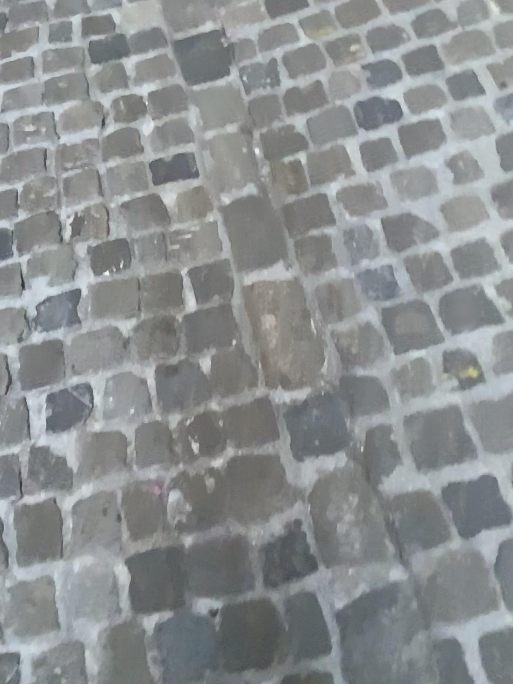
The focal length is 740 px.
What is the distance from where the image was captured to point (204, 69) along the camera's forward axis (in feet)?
5.65

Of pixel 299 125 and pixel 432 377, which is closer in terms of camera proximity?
pixel 432 377

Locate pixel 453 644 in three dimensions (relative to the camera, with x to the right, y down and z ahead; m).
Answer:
(0.28, 0.43, 1.08)

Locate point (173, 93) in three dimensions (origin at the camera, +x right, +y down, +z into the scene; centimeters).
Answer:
(-19, -58, 170)

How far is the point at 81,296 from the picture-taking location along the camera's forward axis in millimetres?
1438

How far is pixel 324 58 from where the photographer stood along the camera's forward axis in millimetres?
1667

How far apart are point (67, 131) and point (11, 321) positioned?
0.50m

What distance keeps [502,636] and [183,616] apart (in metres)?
0.46

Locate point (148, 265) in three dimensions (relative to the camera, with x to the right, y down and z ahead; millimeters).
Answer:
(-213, -152, 1459)

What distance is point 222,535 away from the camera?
1191 millimetres

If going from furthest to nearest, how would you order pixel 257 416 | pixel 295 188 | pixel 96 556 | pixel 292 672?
1. pixel 295 188
2. pixel 257 416
3. pixel 96 556
4. pixel 292 672

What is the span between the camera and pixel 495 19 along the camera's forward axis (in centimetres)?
163

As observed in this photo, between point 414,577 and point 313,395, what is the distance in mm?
340

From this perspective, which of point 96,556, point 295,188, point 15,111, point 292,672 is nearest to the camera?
point 292,672

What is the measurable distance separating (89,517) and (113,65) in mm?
1098

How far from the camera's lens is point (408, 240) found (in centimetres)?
140

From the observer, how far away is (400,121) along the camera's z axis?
1.54 meters

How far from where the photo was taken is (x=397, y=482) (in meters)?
1.19

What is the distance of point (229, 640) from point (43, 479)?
0.41 metres

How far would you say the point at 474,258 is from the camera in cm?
136

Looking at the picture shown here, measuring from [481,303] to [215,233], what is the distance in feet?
1.75

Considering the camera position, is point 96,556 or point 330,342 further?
point 330,342

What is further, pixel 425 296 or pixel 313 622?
pixel 425 296
